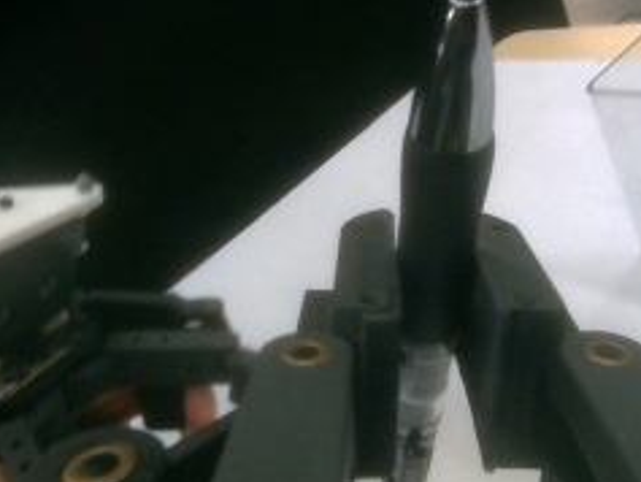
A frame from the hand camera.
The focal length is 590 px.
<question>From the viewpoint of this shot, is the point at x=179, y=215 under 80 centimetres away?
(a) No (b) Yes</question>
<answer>(a)</answer>
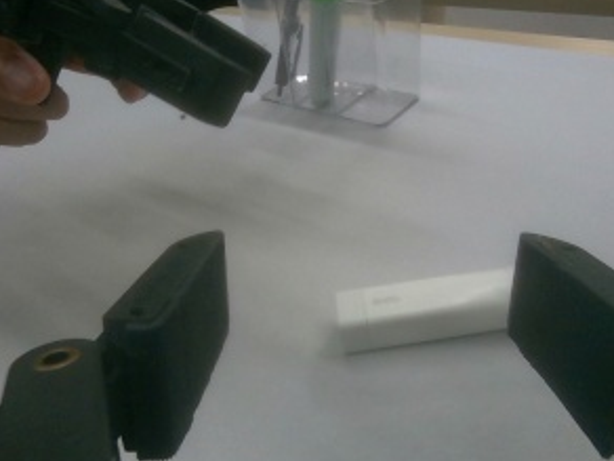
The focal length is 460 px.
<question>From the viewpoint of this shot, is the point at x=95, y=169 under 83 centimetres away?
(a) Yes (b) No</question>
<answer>(a)</answer>
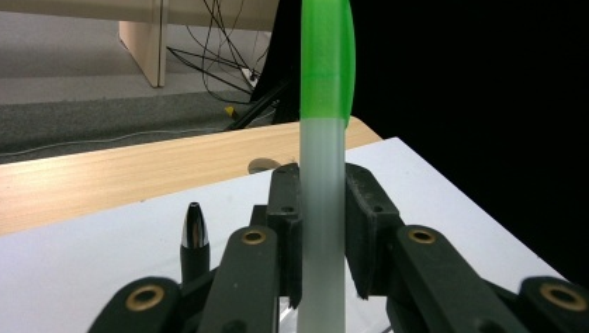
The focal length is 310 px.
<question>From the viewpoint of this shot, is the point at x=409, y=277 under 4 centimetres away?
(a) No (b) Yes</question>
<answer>(a)</answer>
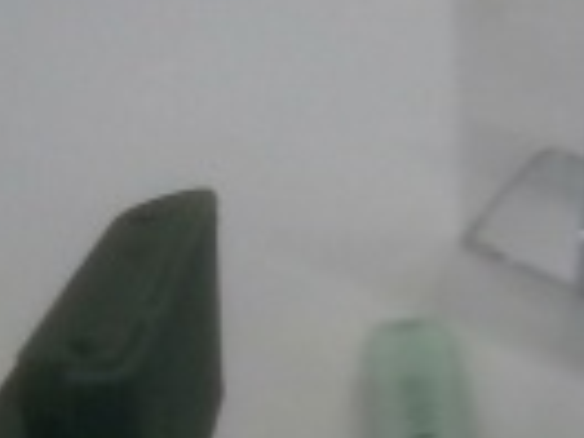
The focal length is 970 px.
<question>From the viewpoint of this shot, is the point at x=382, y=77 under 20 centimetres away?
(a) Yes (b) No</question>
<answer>(b)</answer>
